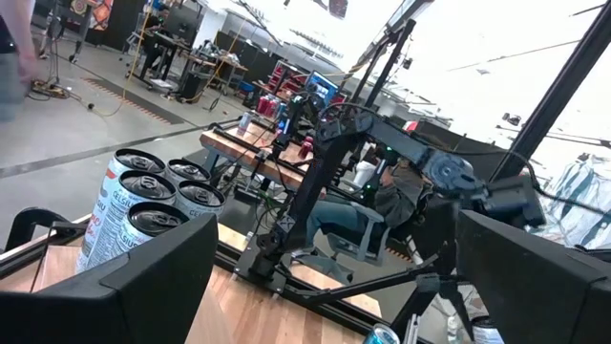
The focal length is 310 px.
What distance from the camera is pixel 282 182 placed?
174.0 cm

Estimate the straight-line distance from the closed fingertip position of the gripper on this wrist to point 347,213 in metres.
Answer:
1.90

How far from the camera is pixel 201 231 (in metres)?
0.09

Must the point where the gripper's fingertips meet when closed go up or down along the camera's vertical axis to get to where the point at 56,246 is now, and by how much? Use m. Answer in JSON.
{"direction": "down", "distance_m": 0.071}

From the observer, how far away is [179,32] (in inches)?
191.26

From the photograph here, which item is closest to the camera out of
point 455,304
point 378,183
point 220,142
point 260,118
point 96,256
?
point 96,256

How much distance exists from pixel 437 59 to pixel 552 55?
4.732 ft

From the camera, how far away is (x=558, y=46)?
3.35 m

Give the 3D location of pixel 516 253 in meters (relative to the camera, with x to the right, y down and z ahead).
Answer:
(0.053, 0.020, 0.078)

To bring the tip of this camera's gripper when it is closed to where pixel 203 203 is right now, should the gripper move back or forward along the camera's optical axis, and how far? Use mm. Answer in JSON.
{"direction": "forward", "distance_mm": 218}

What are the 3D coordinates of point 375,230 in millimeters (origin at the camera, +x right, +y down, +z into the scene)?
(441, 363, 1999)

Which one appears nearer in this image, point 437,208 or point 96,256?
point 96,256

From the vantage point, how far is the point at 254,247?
0.83 metres

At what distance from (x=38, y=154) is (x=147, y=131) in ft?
4.68

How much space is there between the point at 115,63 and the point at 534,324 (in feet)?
22.41

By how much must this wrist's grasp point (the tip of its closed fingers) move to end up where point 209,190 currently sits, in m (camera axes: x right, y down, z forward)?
(-0.124, 0.000, 0.250)

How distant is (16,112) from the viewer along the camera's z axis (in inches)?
107.75

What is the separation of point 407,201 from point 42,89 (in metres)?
3.88

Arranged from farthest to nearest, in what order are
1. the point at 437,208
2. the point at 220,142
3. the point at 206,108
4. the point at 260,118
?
the point at 206,108, the point at 260,118, the point at 220,142, the point at 437,208

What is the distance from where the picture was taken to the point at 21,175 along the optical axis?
2.04 meters

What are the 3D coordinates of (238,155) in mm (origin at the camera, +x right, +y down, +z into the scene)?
(-384, -107, 1720)

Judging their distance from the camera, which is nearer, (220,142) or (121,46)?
(220,142)

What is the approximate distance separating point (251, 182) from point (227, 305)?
213.0 cm

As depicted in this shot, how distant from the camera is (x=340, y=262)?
104.59 inches

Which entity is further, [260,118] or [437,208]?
[260,118]

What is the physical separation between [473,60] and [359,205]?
3.66 metres

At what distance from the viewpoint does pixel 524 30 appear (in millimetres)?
3535
